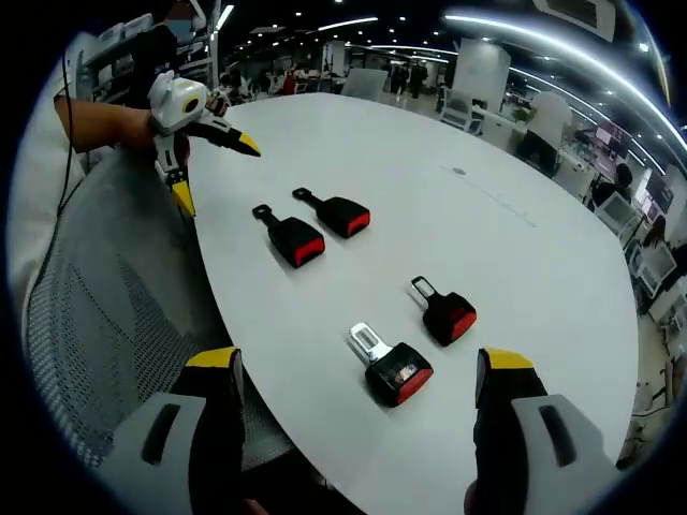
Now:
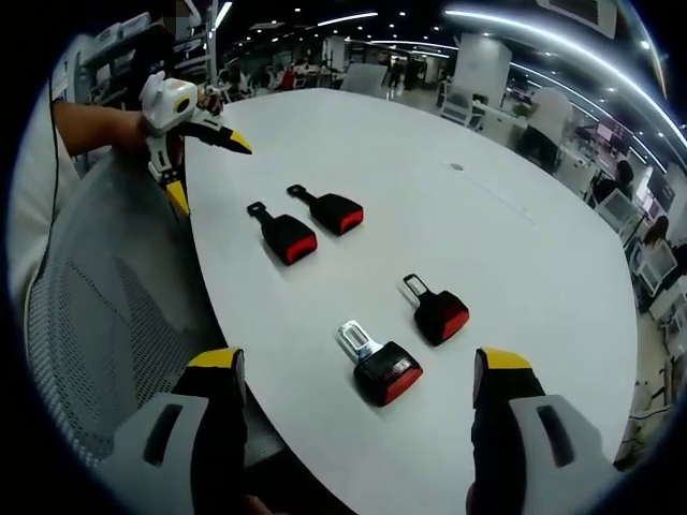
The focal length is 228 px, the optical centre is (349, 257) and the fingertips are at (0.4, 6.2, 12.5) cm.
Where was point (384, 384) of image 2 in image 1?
[395, 385]
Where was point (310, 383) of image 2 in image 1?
[321, 385]
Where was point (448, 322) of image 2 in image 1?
[456, 323]
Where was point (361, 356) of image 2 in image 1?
[372, 358]
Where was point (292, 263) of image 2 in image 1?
[300, 265]
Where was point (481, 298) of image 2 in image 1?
[487, 300]
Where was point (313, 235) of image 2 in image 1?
[321, 237]
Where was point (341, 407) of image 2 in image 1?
[353, 409]
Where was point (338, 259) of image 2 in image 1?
[346, 261]
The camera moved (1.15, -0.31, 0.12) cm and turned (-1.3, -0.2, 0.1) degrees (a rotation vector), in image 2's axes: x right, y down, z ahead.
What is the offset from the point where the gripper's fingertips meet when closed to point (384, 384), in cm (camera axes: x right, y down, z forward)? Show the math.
In image 1: (395, 385)
Lens distortion: too large to triangulate
Depth by eye ~ 17.5 cm
Right of the camera ~ 3.0 cm
Down from the camera ~ 11.1 cm
Offset = (right, down, depth) - fingertips = (3.0, 11.1, 17.5) - (0.4, 6.2, 12.5) = (2.6, 4.9, 5.0) cm
Between the fingers? no
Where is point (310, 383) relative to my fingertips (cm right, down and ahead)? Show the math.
In image 1: (321, 385)
Lens distortion: too large to triangulate
Depth by eye ~ 19.3 cm
Right of the camera ~ -3.8 cm
Down from the camera ~ 12.1 cm
Offset = (right, down, depth) - fingertips = (-3.8, 12.1, 19.3) - (0.4, 6.2, 12.5) = (-4.2, 5.9, 6.8) cm
Between the fingers? no
